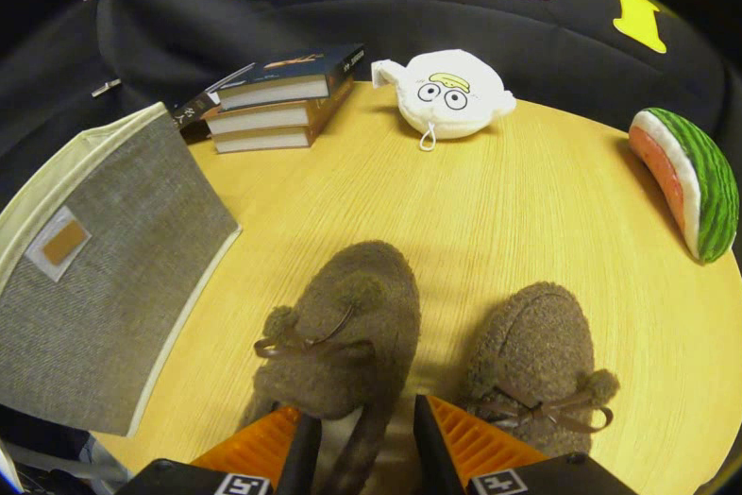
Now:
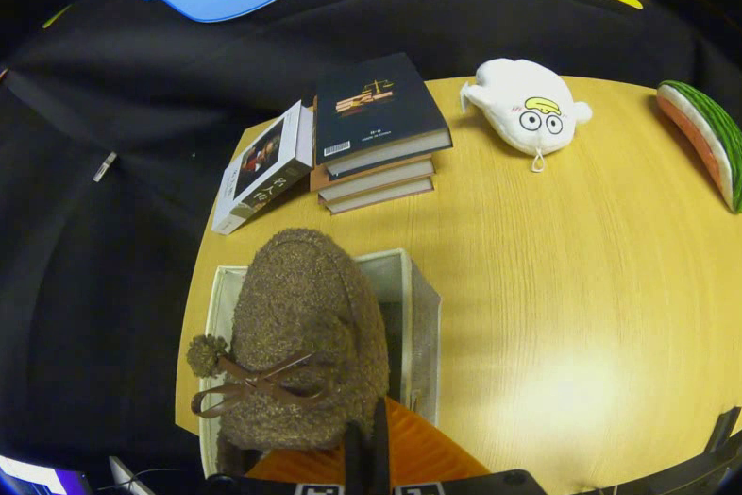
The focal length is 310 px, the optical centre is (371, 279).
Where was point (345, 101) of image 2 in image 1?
[277, 62]
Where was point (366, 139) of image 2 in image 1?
[258, 79]
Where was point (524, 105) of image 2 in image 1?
[429, 78]
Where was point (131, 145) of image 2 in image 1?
[134, 77]
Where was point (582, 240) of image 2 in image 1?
[441, 212]
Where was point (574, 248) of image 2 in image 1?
[423, 218]
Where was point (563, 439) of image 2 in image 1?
hidden
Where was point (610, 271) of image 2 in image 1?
[465, 252]
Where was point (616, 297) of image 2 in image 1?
[463, 284]
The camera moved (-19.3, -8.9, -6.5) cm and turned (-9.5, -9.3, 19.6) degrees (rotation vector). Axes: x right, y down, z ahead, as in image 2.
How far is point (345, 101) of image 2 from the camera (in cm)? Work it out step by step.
In image 1: (277, 62)
Lens distortion: too large to triangulate
Estimated depth ≈ 39.6 cm
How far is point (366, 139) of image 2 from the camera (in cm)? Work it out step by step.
In image 1: (258, 79)
Lens distortion: too large to triangulate
Estimated depth ≈ 34.9 cm
